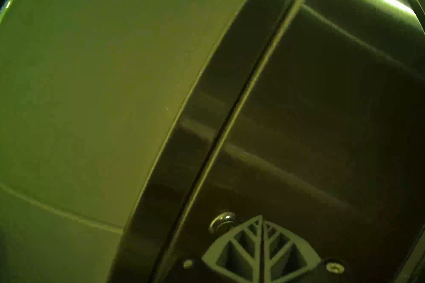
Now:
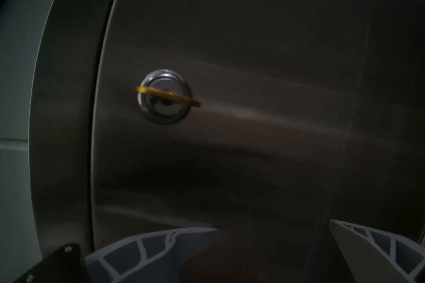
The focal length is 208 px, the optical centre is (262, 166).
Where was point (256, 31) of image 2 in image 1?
[285, 187]
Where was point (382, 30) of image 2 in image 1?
[372, 177]
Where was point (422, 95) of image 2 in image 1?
[393, 216]
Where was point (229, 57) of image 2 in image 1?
[265, 202]
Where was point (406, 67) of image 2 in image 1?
[384, 199]
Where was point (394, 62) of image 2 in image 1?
[374, 198]
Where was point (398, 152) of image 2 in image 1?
[362, 256]
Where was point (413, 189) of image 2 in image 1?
[370, 281]
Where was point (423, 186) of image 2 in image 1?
[379, 279]
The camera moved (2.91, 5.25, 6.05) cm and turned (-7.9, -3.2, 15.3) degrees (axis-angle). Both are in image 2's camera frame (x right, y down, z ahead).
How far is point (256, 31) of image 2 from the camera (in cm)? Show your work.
In image 1: (285, 187)
Lens distortion: too large to triangulate
Depth ≈ 9.3 cm
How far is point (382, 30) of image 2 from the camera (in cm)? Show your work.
In image 1: (372, 177)
Lens distortion: too large to triangulate
Depth ≈ 13.5 cm
